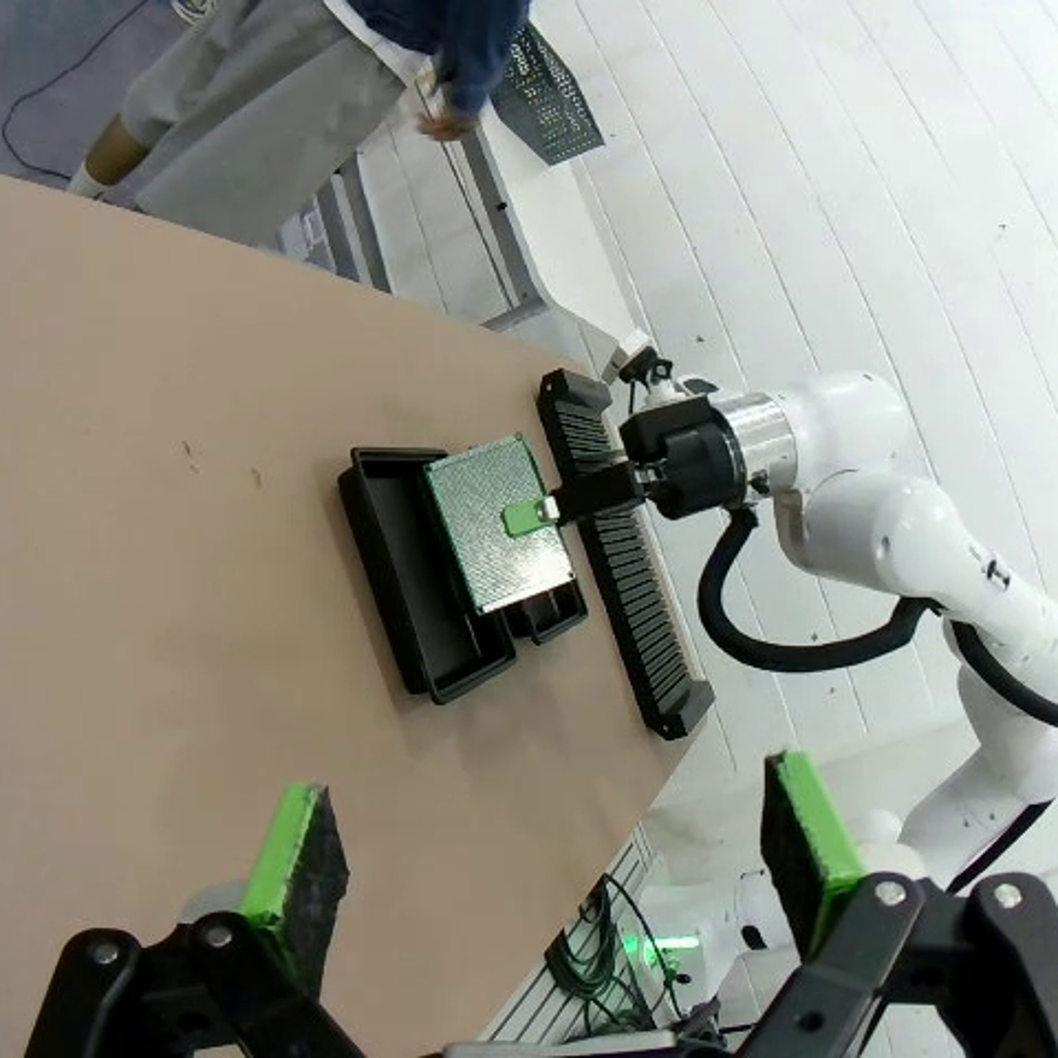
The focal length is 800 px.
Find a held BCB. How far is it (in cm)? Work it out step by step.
Pixel: (490, 530)
Endpoints: (473, 447), (524, 597)
Apparent size = sqrt((524 - 473)**2 + (597 - 447)**2) = 158 px
Actual size ~ 11.8 cm
Depth = focal length * actual size / apparent size = 800 * 11.8 / 158 = 59.7 cm
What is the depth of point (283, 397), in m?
0.532
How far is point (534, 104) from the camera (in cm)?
142.9
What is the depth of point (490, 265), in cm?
239.2
